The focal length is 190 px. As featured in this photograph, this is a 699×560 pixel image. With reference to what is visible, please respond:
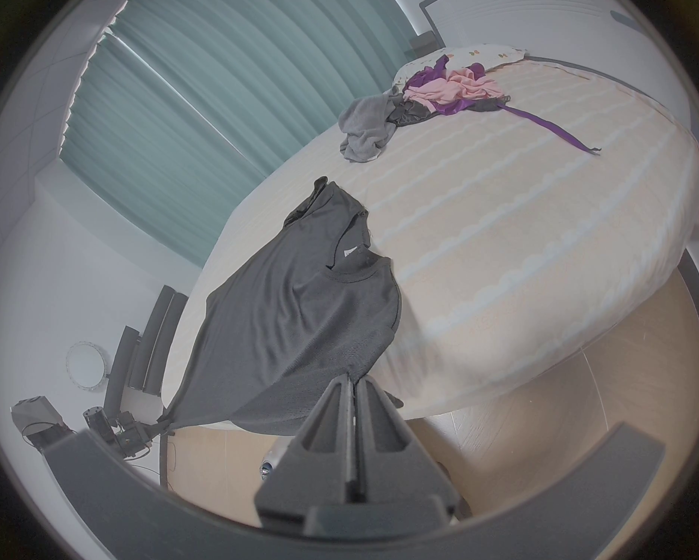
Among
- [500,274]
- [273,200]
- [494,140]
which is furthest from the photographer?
[273,200]

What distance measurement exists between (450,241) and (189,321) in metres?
0.94

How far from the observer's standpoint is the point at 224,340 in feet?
1.24

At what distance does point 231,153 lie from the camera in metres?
1.32

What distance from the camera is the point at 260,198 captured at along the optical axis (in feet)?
3.09

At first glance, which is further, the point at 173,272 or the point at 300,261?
the point at 173,272

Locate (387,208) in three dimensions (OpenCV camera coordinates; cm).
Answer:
(6.1, -11.7, 30.2)

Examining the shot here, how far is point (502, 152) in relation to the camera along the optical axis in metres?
0.22

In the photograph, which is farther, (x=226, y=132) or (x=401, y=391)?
(x=226, y=132)

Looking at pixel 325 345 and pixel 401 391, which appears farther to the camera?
pixel 325 345

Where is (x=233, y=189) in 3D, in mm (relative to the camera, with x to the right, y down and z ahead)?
(-1104, -861, 1571)

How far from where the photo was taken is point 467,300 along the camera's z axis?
16.8 centimetres

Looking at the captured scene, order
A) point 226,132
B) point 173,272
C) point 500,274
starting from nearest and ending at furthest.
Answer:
point 500,274 < point 226,132 < point 173,272

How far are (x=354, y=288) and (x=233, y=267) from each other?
21.36 inches

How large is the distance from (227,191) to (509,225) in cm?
210.6

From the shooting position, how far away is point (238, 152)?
1.32 metres

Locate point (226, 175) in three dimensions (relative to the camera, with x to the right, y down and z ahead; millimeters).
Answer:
(-1131, -955, 1447)

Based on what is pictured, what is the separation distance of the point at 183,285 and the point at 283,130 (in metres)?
2.14

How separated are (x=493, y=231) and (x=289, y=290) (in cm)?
31.3

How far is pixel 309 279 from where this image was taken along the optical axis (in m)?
0.31

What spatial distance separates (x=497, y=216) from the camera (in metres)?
0.19

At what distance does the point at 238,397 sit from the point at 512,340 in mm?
374

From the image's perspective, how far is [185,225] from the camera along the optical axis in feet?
5.68
